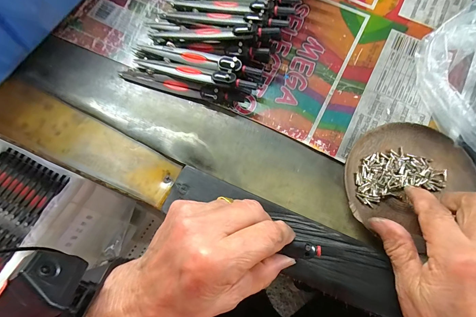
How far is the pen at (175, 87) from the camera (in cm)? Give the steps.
Opposite edges: (120, 75), (244, 101)
True span across the view ≈ 12.5 cm
Span in the image = √((244 − 120)² + (101 − 75)²) = 127 px
Focal length ≈ 260 px
Depth = focal length × true span / span in the image = 260 × 12.5 / 127 = 25.6 cm
